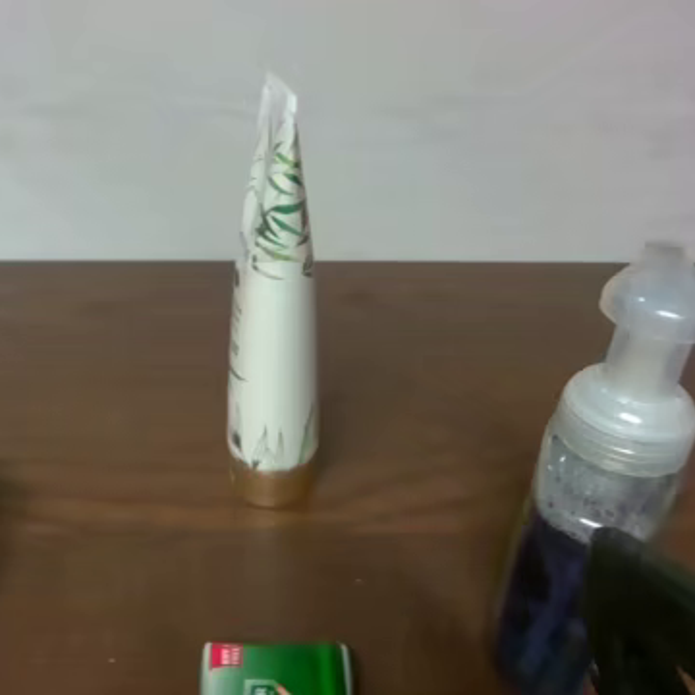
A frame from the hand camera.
Forward distance along the gripper's pointing direction, fingertips to the small bottle @ (x=624, y=425) in inches? Just the number.
3.8
Right or left: which way to slide the gripper toward the small bottle @ (x=624, y=425)?
right
